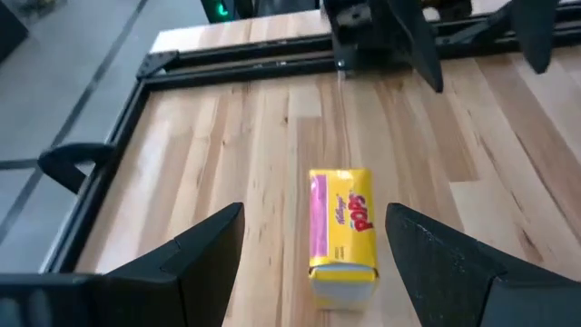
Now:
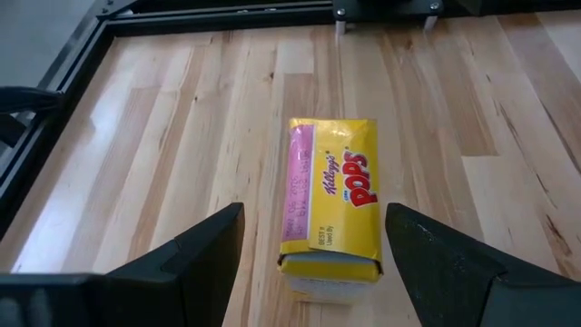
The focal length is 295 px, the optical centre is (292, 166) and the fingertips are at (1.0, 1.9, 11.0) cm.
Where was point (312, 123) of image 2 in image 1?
[325, 173]
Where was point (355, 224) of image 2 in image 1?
[359, 244]
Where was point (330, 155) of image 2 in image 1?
[339, 197]
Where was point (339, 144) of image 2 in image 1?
[345, 188]
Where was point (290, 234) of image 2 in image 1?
[315, 252]
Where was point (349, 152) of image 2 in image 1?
[353, 193]
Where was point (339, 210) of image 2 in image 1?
[348, 234]
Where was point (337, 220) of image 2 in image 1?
[346, 242]
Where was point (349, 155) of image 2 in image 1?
[352, 196]
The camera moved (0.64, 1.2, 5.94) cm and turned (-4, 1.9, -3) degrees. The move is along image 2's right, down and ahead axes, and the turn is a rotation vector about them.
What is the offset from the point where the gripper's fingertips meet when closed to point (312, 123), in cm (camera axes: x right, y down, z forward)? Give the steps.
In image 1: (325, 173)
Lens distortion: small
With the camera's turn undone = (325, 173) rotated by (4, -1.9, 3) degrees = (315, 154)
Disparity in y = 154 - 123 = 31 px
Pixels from centre = 154 - 166 = -12 px
Depth = (focal length * move down - pixels from centre * move ahead) / disparity = (295 * 1.2 - (-12) * 5.94) / 31 = (354 - (-71.28)) / 31 = 425.28 / 31 = 13.7 cm
Right of the camera = (x - centre x) * depth / focal length = (312 - 292) * 13.7 / 295 = 0.9 cm
Down from the camera = (y - centre y) * depth / focal length = (123 - 166) * 13.7 / 295 = -2.0 cm
From the fingertips = (right, down, depth) - fingertips = (0.9, -2.0, 13.7) - (1.0, 1.9, 11.0) = (-0.1, -3.9, 2.7) cm
Would the fingertips close on that exact spot? no
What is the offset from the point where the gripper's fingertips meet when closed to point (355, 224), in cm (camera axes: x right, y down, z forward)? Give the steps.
In image 1: (359, 244)
Lens distortion: small, but the parallax is too slight for a reliable depth
Depth: about 10.9 cm
Right of the camera = (x - centre x) * depth / focal length = (355 - 292) * 10.9 / 295 = 2.3 cm
Down from the camera = (y - centre y) * depth / focal length = (224 - 166) * 10.9 / 295 = 2.1 cm
From the fingertips = (right, down, depth) - fingertips = (2.3, 2.1, 10.9) - (1.0, 1.9, 11.0) = (1.3, 0.2, -0.1) cm
Would the fingertips close on that exact spot? yes
